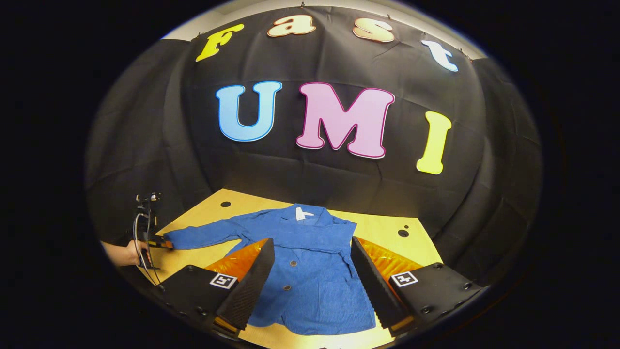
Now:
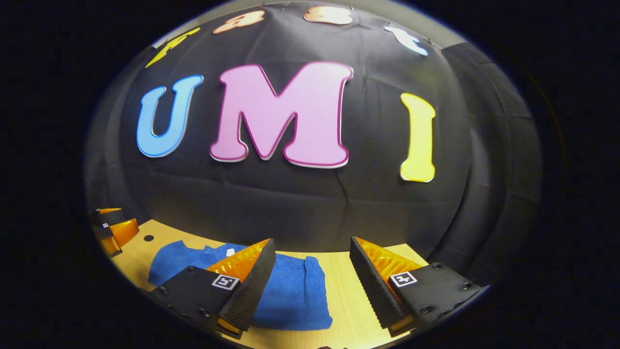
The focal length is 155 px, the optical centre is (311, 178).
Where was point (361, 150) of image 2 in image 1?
[392, 150]
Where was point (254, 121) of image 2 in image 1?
[329, 126]
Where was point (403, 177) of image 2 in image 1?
[418, 169]
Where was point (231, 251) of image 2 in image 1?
[298, 210]
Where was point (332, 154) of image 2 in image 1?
[375, 150]
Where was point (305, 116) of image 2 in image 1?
[362, 126]
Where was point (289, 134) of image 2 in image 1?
[351, 136]
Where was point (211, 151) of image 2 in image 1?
[297, 141]
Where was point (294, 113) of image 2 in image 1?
[356, 124]
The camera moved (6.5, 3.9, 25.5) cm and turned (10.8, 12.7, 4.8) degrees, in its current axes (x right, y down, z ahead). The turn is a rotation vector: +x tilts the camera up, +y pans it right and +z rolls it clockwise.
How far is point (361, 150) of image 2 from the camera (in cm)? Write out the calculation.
In image 1: (392, 150)
Lens distortion: too large to triangulate
Depth ≈ 36.5 cm
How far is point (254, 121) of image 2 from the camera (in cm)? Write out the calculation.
In image 1: (329, 126)
Lens distortion: too large to triangulate
Depth ≈ 33.2 cm
